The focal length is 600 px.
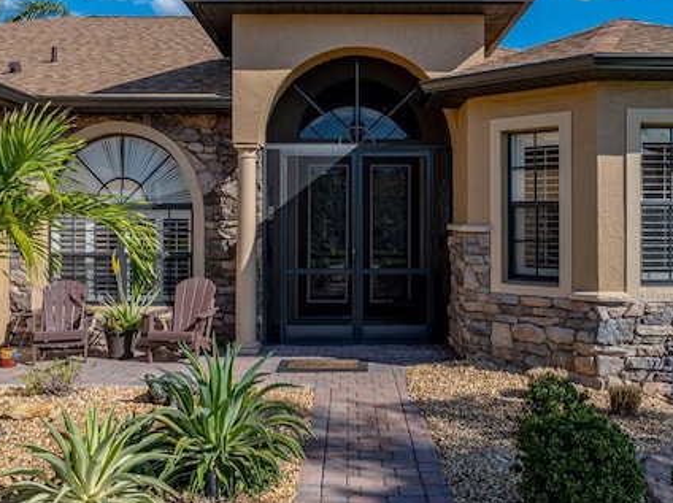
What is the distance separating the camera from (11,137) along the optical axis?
12.7 ft

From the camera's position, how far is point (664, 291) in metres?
6.34

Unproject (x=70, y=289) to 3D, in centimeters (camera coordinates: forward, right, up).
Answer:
(812, -351, -49)

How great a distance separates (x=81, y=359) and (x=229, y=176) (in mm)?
3033

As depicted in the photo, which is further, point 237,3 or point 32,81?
point 32,81

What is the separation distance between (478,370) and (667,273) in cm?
235

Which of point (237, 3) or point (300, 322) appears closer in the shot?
point (237, 3)

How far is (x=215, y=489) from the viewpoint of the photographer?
391cm

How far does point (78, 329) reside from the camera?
8.05 meters

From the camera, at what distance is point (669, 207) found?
6480 mm

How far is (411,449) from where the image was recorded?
4.89 m

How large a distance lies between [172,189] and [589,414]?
647 cm

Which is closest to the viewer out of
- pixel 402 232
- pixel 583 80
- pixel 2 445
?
pixel 2 445

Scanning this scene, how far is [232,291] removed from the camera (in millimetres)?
8552

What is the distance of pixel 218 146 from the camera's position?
27.5 feet

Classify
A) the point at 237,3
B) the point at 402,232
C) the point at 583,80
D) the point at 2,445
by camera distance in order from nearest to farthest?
the point at 2,445, the point at 583,80, the point at 237,3, the point at 402,232

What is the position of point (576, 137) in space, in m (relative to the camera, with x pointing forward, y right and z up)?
(6.37, 2.62, 1.24)

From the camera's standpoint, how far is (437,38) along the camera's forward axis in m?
7.70

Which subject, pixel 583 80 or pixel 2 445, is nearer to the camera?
pixel 2 445

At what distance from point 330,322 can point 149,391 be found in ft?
11.2

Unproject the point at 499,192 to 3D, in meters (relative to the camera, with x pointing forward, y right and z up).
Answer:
(7.09, 1.95, 0.71)

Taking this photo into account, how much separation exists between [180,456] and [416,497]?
1555mm

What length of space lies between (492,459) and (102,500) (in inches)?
107
